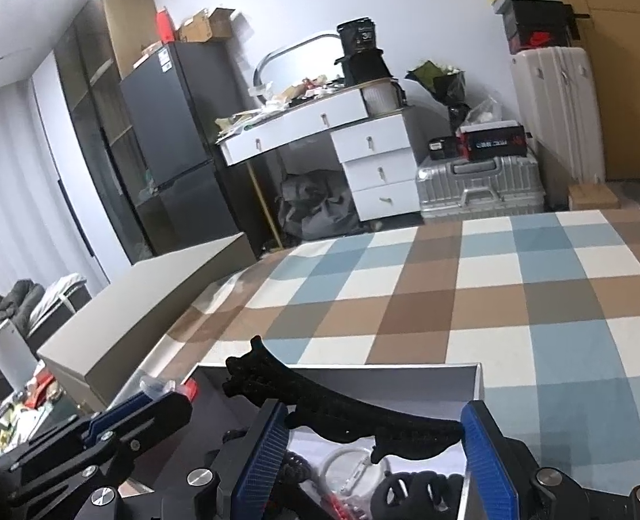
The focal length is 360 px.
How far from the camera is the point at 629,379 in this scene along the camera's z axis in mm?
149

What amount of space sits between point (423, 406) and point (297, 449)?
0.095 metres

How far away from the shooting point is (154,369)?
1.257ft

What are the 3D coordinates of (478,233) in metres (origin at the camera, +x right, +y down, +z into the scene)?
(0.194, -0.038, 0.409)

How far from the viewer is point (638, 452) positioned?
0.350 ft

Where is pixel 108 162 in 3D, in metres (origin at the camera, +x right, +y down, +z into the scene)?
(-1.579, -0.768, 2.229)

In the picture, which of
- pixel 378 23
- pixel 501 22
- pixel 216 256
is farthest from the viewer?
pixel 378 23

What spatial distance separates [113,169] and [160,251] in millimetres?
731

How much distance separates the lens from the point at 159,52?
5.266ft

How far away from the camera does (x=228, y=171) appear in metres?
1.929

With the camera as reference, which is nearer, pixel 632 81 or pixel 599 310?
pixel 599 310

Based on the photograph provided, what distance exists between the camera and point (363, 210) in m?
1.699

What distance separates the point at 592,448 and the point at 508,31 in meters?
1.807

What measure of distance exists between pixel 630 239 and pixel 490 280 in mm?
185

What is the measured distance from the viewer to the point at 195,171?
1.893 m

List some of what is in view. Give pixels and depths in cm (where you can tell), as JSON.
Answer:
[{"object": "open grey box", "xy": [473, 490]}, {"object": "large closed beige box", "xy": [148, 306], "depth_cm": 45.5}]

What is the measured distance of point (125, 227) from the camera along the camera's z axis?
248.1 centimetres

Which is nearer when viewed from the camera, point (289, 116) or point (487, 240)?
point (487, 240)
